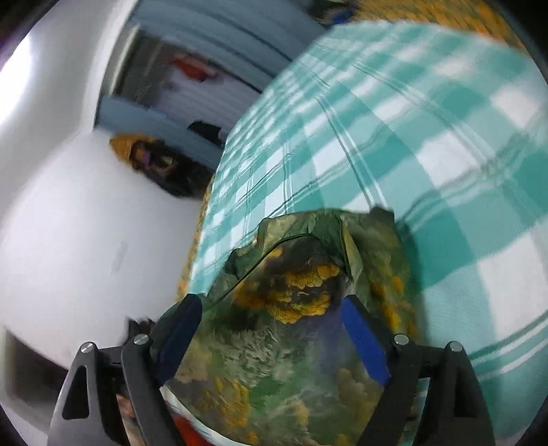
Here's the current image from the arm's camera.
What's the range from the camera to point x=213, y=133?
Point x=213, y=133 sits about 280.8 cm away.

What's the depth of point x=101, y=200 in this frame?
That's 178.7 cm.

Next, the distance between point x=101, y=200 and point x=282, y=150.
That's roughly 231.5 cm.

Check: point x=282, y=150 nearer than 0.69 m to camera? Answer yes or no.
Yes.

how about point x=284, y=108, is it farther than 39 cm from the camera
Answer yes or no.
Yes.

